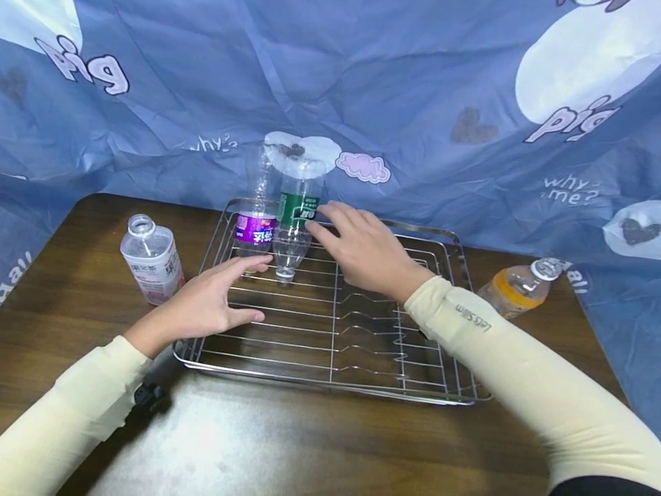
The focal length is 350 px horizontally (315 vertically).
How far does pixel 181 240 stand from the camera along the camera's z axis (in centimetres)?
59.9

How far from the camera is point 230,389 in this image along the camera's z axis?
481 mm

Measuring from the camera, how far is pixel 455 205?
0.649 m

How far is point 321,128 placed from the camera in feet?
1.549

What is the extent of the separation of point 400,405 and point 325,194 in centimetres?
38.6

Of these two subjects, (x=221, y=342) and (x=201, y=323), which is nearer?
(x=201, y=323)

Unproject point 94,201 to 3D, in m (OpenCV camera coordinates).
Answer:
(-0.468, -0.102, 0.638)

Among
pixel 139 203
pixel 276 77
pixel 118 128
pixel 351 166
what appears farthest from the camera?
pixel 139 203

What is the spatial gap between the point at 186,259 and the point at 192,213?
0.471 feet

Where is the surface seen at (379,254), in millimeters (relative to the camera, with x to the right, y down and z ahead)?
(58, 8, 430)

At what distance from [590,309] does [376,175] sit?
498mm

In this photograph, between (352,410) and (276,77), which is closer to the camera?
(276,77)

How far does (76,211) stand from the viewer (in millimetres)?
614

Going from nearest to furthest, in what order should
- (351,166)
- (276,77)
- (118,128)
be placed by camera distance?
(276,77), (118,128), (351,166)

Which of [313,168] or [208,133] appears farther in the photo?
[313,168]

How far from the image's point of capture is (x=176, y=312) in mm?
370

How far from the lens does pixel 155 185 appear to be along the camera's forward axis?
0.635m

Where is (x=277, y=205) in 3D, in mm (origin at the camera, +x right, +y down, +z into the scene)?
(-86, -76, 550)

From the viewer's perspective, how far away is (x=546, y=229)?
2.331 feet

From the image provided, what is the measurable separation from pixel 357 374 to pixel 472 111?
43.8cm

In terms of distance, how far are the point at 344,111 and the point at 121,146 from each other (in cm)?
34.0

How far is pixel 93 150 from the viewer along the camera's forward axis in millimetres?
492

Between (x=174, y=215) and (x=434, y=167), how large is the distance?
483 mm
